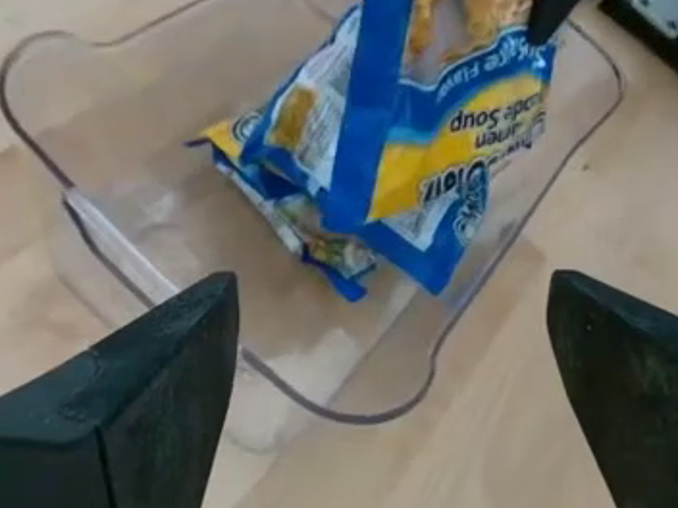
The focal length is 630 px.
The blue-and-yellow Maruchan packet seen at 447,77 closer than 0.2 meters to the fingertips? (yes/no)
Yes.
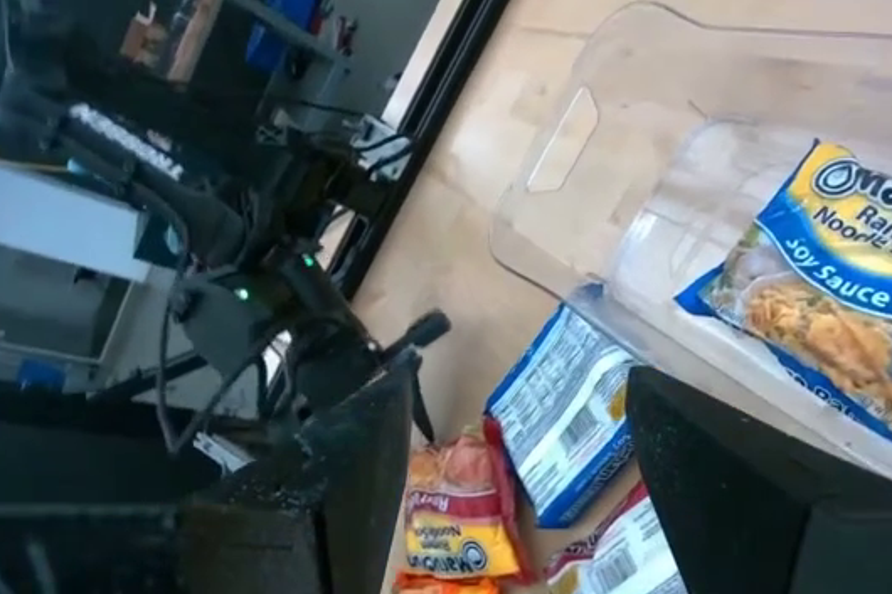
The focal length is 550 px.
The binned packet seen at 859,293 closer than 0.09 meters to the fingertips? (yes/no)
No.
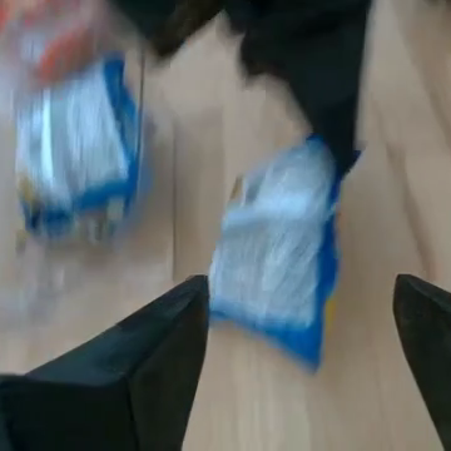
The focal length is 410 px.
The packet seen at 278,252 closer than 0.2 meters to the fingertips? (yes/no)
Yes.
